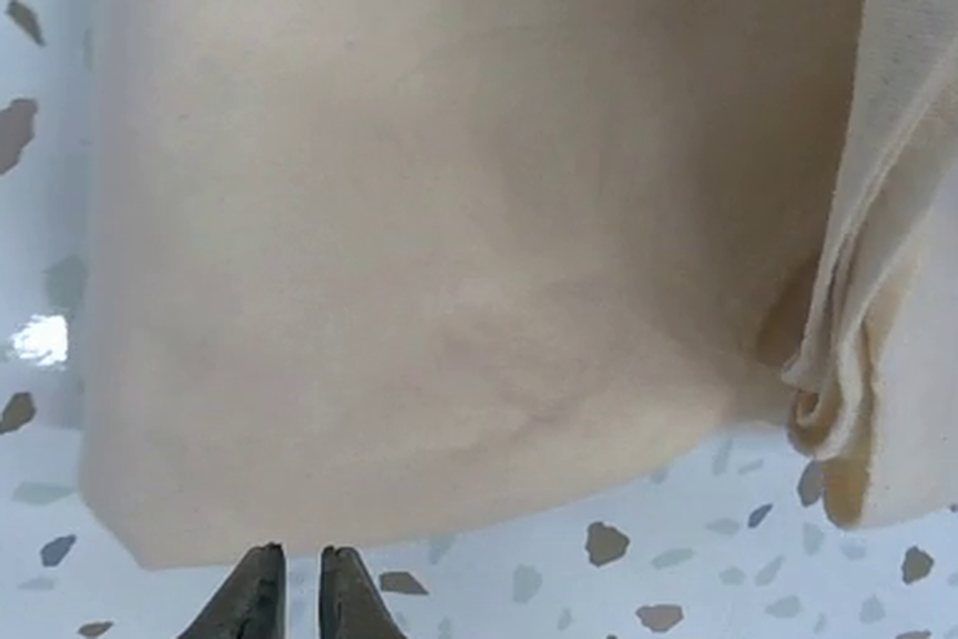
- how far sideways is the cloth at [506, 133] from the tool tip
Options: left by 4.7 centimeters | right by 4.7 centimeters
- right by 4.7 centimeters
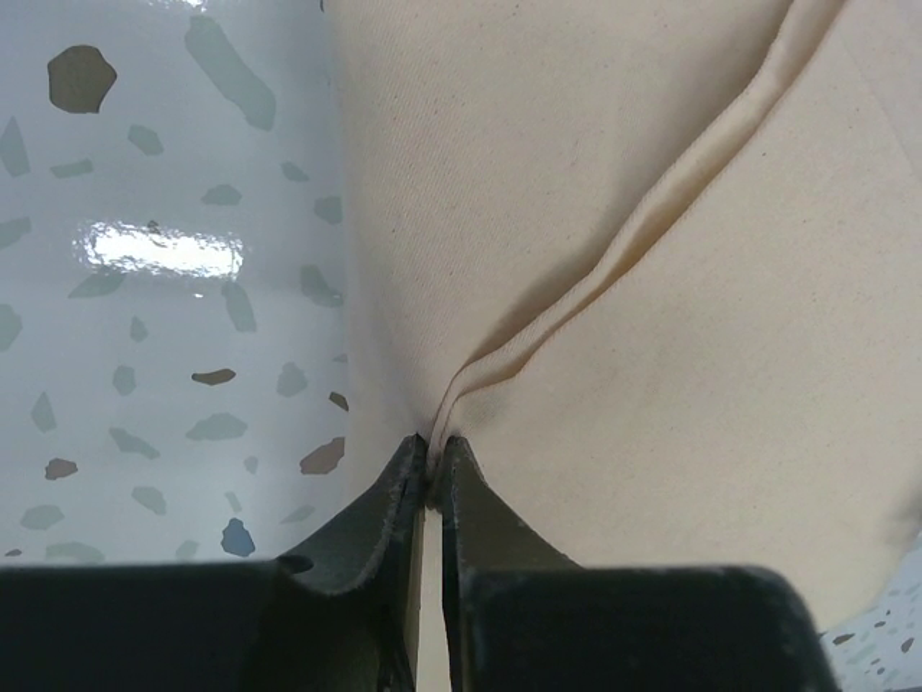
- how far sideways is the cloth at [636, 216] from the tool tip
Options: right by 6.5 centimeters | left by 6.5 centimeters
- right by 6.5 centimeters
